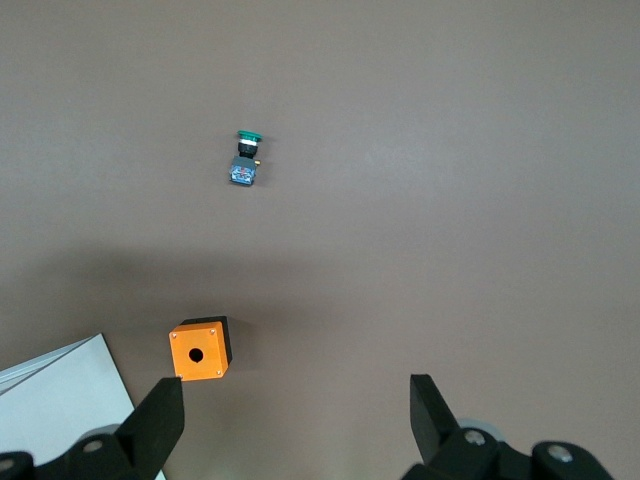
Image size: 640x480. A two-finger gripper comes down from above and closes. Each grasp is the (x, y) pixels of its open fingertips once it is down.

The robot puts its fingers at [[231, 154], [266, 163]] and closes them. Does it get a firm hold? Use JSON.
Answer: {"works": true}

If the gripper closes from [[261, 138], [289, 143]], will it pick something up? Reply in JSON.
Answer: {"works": false, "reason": "finger_hits_object"}

